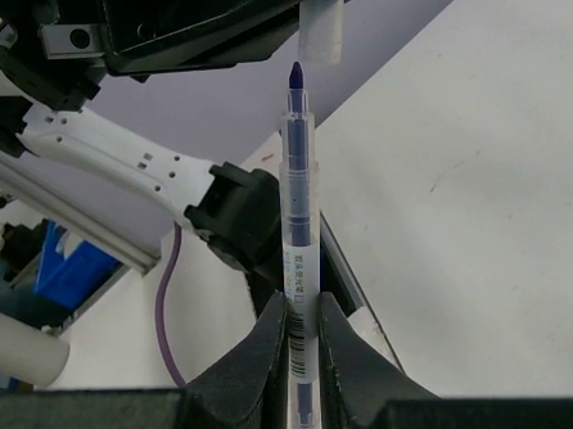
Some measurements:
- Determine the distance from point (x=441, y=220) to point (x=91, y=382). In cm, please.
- Straight line: 56.8 cm.
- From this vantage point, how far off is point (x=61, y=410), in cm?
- Somewhere near 3.4 cm.
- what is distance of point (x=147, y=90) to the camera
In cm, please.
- Looks like 71.0 cm.
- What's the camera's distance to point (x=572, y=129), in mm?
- It's roughly 428 mm from the lens.
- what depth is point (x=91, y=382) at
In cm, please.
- Looks like 74.8 cm.
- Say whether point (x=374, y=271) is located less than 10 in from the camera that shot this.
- No.
